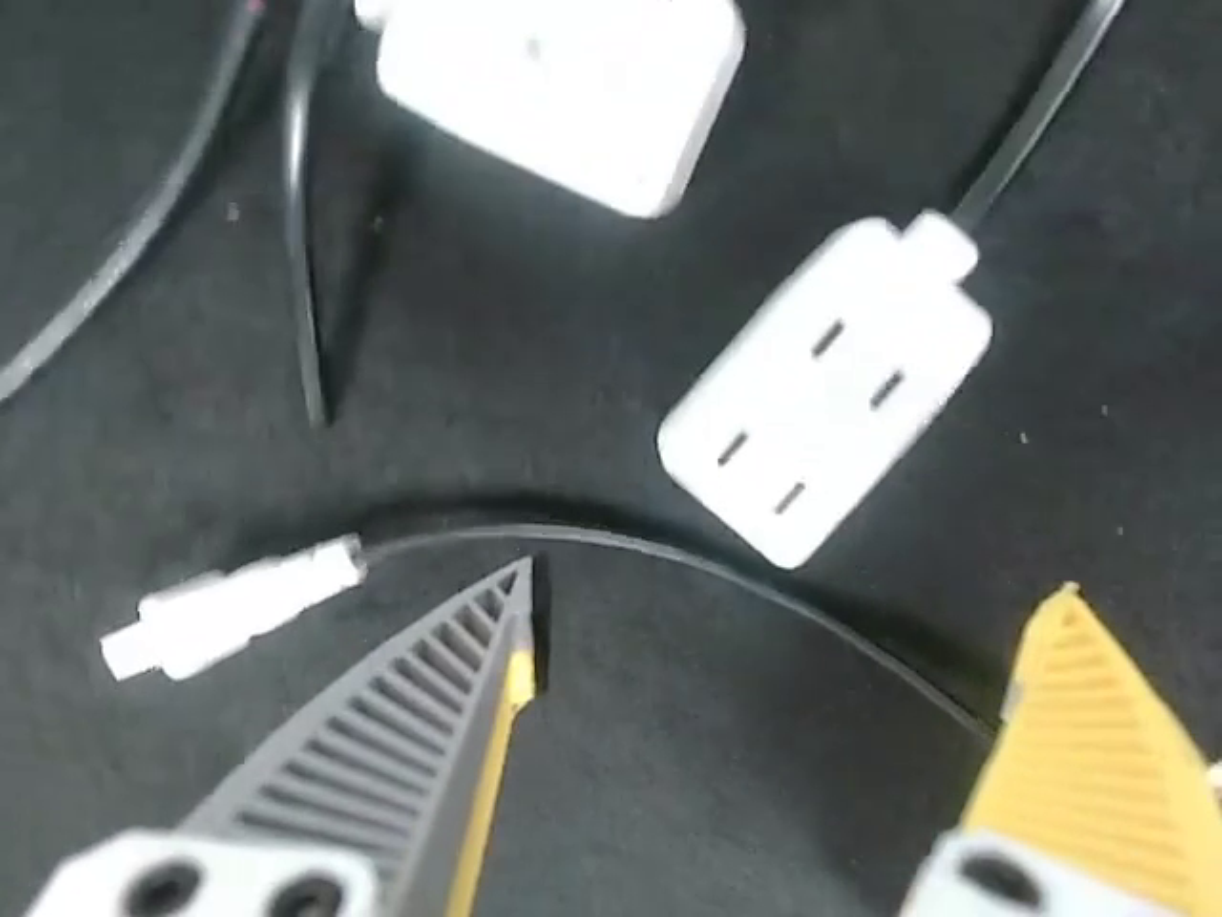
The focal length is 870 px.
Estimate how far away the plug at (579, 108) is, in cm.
13.4
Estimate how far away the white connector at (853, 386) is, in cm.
13.7
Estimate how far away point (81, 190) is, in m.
0.16
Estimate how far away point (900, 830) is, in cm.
17.7
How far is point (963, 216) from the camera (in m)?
0.14
